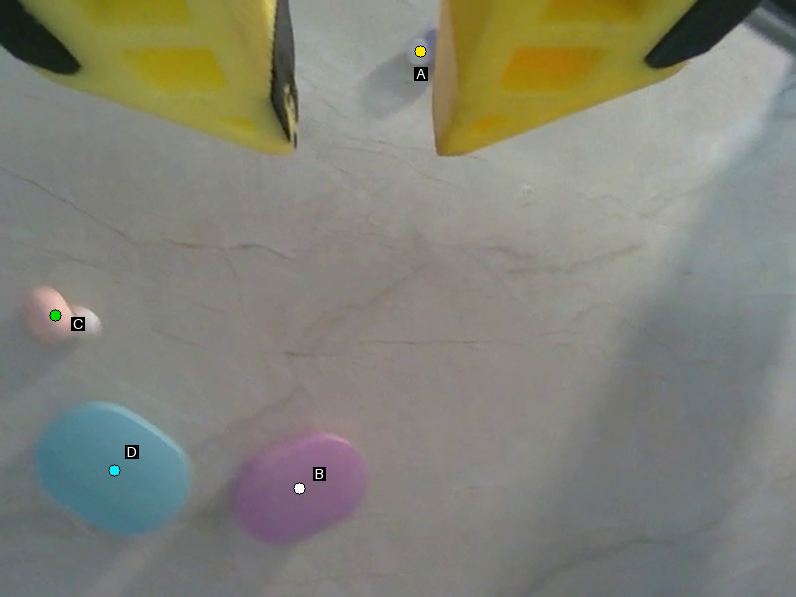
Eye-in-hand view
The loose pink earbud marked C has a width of 0.7 inches.
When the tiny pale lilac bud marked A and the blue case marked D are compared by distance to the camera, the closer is the blue case.
